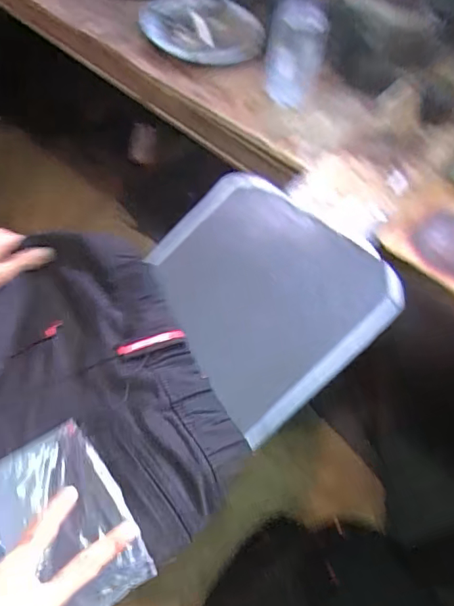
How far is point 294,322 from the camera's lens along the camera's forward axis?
21.55 inches

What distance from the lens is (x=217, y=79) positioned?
2.660 feet

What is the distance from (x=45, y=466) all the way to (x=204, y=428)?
0.467ft

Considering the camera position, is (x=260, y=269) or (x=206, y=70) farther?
(x=206, y=70)

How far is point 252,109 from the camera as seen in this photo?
2.628 feet

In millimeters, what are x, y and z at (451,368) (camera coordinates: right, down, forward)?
(498, 148, 1161)

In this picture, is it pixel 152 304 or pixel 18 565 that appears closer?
pixel 18 565

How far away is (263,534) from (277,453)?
0.608ft

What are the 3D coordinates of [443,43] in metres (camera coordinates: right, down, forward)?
(0.334, -0.400, 0.815)

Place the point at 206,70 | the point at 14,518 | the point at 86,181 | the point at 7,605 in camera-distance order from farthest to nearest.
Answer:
1. the point at 86,181
2. the point at 206,70
3. the point at 14,518
4. the point at 7,605

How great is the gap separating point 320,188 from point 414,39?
1.120ft

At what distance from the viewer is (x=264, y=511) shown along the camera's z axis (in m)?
1.19

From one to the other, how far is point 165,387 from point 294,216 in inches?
11.03

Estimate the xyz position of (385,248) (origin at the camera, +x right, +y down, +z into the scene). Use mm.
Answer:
(198, -68, 652)

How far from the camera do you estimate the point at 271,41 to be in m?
0.72

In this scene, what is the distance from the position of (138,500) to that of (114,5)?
0.92 metres

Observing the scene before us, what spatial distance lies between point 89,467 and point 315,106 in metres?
0.61

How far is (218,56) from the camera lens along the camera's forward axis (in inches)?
32.16

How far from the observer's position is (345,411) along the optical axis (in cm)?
124.3

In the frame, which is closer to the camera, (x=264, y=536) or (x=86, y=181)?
(x=264, y=536)

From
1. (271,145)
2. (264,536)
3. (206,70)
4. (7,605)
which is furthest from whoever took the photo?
(264,536)

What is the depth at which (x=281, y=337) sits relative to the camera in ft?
1.78

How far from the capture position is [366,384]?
122.6 cm
